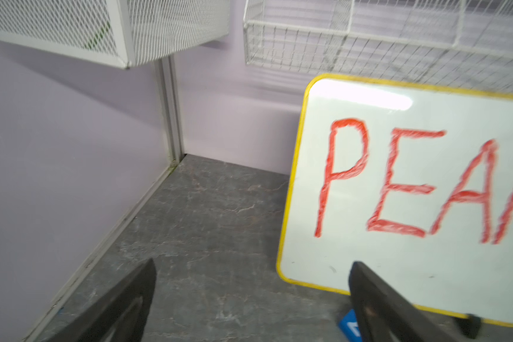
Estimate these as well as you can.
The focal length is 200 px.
The distance from the gripper fingertips to the blue block is what?
That's about 25.9 cm.
